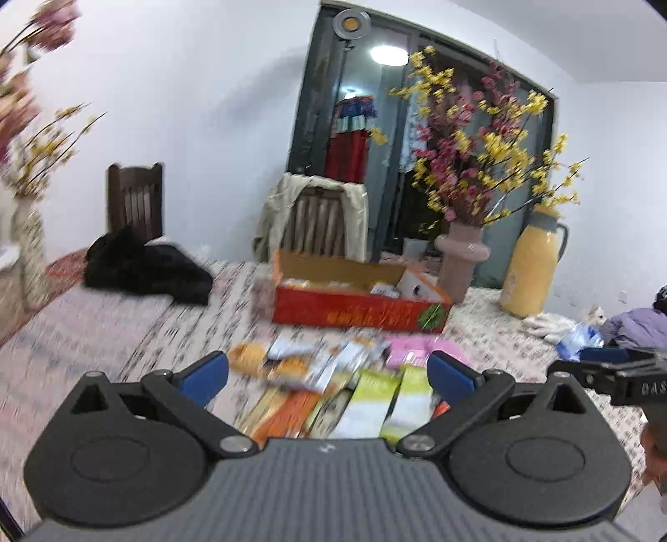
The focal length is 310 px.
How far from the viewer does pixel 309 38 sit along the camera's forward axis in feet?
5.570

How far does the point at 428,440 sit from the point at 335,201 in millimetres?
1521

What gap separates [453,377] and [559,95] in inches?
135.54

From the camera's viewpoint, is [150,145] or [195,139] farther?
[195,139]

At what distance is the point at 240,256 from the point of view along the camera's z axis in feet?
6.623

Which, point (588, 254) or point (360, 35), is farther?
point (588, 254)

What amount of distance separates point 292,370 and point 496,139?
485mm

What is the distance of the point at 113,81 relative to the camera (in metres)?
1.167

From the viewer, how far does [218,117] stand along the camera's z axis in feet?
5.562

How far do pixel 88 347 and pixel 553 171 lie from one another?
334.5 centimetres

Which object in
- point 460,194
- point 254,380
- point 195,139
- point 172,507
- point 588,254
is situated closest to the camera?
point 172,507

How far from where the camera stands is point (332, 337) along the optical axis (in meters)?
0.502

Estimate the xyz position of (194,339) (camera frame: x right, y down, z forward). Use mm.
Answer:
(-195, 92, 418)

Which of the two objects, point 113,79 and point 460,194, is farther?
point 113,79

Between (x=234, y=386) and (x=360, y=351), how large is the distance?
17.2 centimetres

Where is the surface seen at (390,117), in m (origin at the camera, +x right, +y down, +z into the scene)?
(0.468, -1.204, 2.117)

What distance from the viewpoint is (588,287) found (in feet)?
7.292

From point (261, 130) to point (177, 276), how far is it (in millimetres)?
1595

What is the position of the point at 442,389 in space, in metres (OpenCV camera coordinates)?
(0.046, 0.045, 0.114)

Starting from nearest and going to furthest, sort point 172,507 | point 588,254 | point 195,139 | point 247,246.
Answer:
point 172,507
point 195,139
point 247,246
point 588,254

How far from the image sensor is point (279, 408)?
314 mm

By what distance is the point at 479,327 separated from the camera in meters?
0.639

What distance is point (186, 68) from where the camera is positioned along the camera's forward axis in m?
1.340
